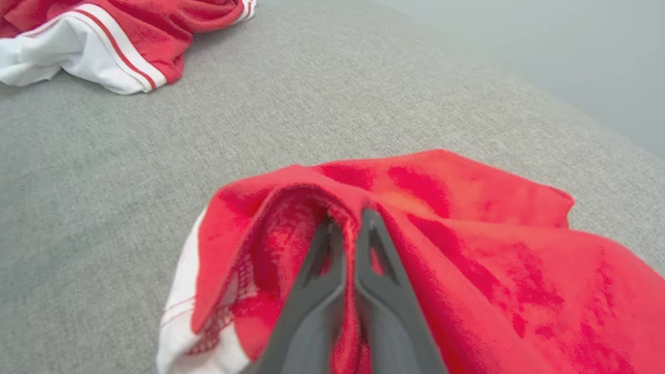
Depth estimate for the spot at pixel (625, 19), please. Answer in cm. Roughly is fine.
54 centimetres

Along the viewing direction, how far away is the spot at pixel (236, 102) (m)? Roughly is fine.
0.29 metres

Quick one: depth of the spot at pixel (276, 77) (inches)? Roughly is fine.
13 inches

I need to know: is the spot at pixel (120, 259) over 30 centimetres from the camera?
No

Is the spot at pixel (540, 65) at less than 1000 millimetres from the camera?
Yes

